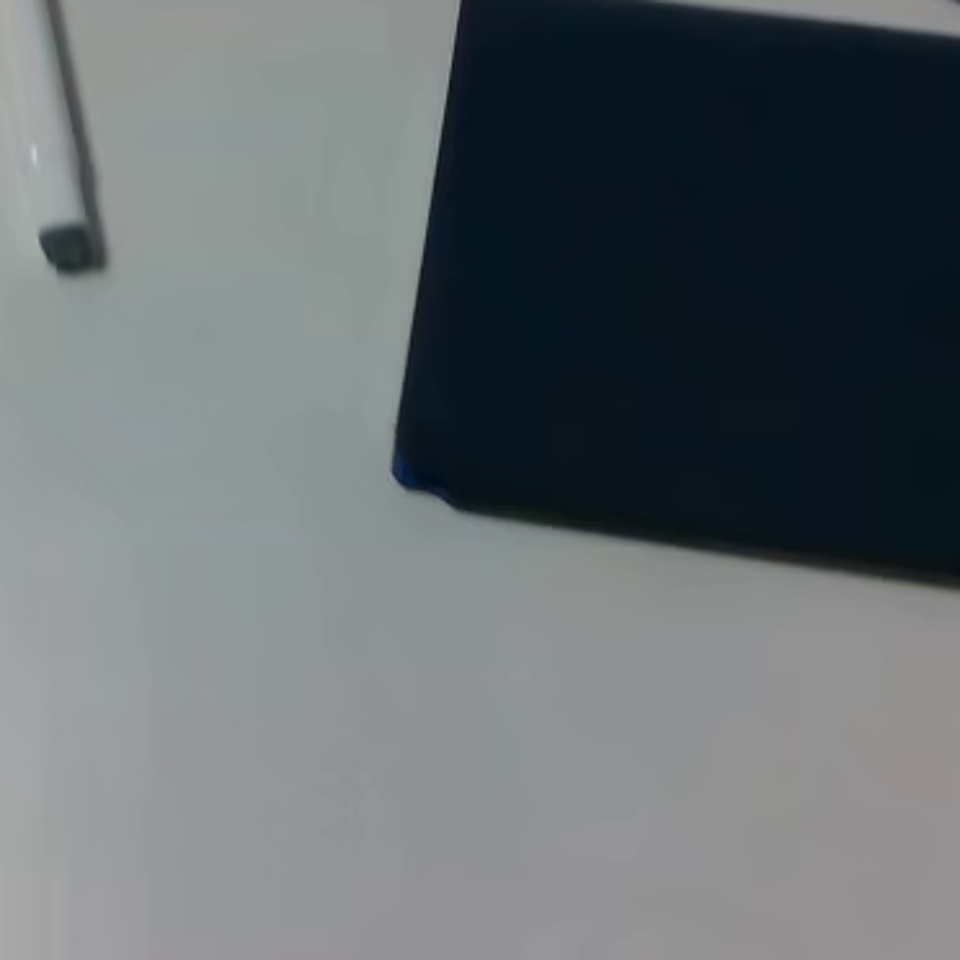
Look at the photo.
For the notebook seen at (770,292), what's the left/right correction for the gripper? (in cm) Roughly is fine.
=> right: 11
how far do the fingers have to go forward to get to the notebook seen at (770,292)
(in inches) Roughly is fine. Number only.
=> 11
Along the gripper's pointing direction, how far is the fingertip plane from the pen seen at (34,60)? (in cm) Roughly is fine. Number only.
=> 32
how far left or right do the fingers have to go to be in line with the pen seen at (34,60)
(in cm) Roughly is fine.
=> left: 8
